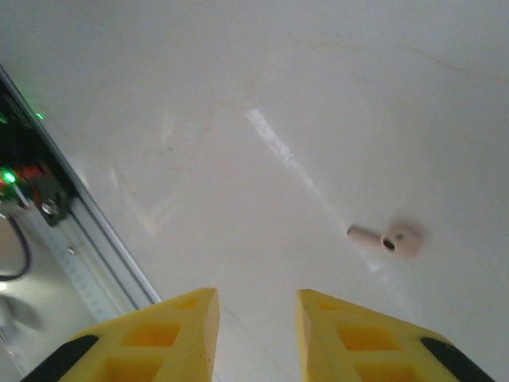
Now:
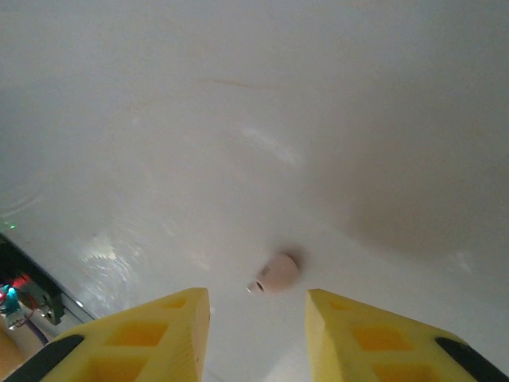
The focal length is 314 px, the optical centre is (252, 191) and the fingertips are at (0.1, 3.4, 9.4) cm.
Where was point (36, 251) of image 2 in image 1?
[72, 148]
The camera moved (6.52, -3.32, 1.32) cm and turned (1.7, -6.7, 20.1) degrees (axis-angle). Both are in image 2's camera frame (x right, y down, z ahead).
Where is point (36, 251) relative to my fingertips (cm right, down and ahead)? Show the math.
Match in image 1: (72, 148)
Lens distortion: small
Without the rotation = (72, 148) rotated by (-1.7, 6.7, -20.1) degrees = (115, 214)
Shift in x = 115 - 36 = 79 px
Pixels from centre = 115 - 252 = -137 px
Depth = (focal length × move right - pixels from centre × move ahead) / shift = (314 × 6.52 - (-137) × 1.32) / 79 = (2047.28 - (-180.84)) / 79 = 2228.12 / 79 = 28.2 cm
Right of the camera ≈ -19.7 cm
Down from the camera ≈ 5.5 cm
Offset = (right, down, depth) - fingertips = (-19.7, 5.5, 28.2) - (0.1, 3.4, 9.4) = (-19.8, 2.1, 18.8) cm
Would the fingertips close on that exact spot? no
